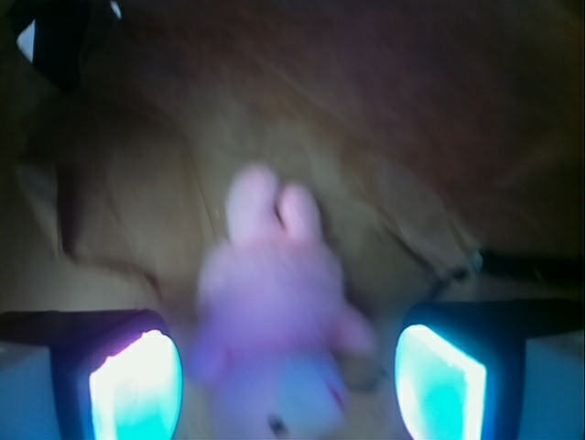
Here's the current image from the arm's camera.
Query: Give the depth of the surface at <33, 114> relative to the camera. Report lengths in centimetres.
Result: In camera coordinates, the surface at <33, 114> has a depth of 10.5 centimetres.
Query: Give the depth of the surface at <58, 53> relative to the camera. Report lengths in centimetres.
Result: In camera coordinates, the surface at <58, 53> has a depth of 9.9 centimetres.
Query: Give the depth of the surface at <53, 157> relative to the camera. Report lengths in centimetres.
Result: In camera coordinates, the surface at <53, 157> has a depth of 10.5 centimetres.
Query: Give the depth of the surface at <488, 200> relative to the camera. Report lengths in centimetres.
Result: In camera coordinates, the surface at <488, 200> has a depth of 9.9 centimetres.
Query: Give the depth of the surface at <446, 157> relative to the camera. Report lengths in centimetres.
Result: In camera coordinates, the surface at <446, 157> has a depth of 9.9 centimetres.
Query: Give the depth of the surface at <144, 209> relative to the camera. Report lengths in centimetres.
Result: In camera coordinates, the surface at <144, 209> has a depth of 10.7 centimetres.
Query: i need the depth for the surface at <313, 85>
Report lengths in centimetres.
Result: The distance from the camera to the surface at <313, 85> is 10.0 centimetres.
Query: Between the surface at <53, 157> and the surface at <33, 114>, what's the distance? Report lengths in centimetres.
Result: A string stretched from the surface at <53, 157> to the surface at <33, 114> would measure 1.9 centimetres.
